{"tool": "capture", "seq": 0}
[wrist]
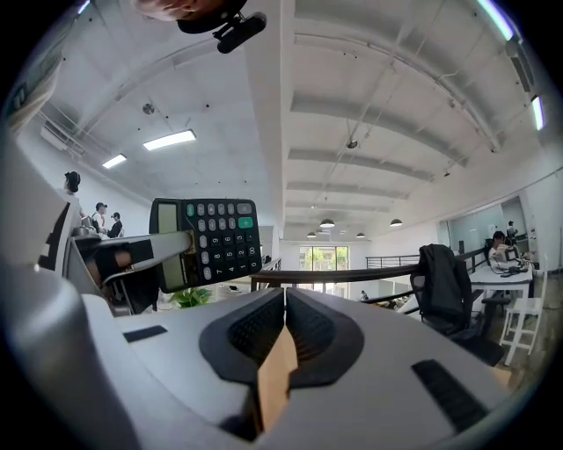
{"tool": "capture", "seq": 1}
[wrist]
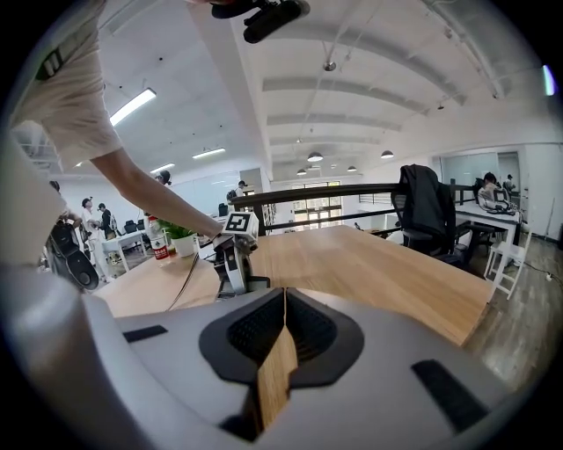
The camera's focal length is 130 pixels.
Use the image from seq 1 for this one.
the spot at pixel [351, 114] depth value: 3.51 metres
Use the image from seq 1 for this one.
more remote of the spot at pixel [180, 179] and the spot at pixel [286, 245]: The spot at pixel [180, 179]
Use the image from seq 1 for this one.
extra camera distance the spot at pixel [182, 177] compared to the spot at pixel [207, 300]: 4.83 metres
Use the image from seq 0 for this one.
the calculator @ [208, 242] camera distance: 0.16 metres
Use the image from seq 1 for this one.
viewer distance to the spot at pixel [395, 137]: 4.15 metres
